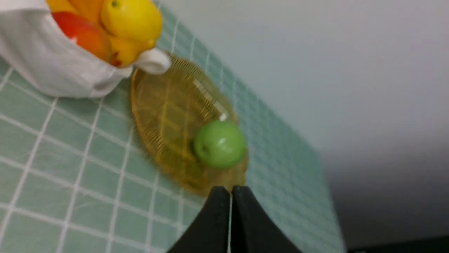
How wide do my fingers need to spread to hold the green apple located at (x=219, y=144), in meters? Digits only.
0.067
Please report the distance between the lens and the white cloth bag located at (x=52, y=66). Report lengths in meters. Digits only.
0.272
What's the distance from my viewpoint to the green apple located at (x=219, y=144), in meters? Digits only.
0.395
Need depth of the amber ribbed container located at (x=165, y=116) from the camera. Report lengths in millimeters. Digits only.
407
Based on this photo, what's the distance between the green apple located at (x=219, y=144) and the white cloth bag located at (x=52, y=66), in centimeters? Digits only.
20.0
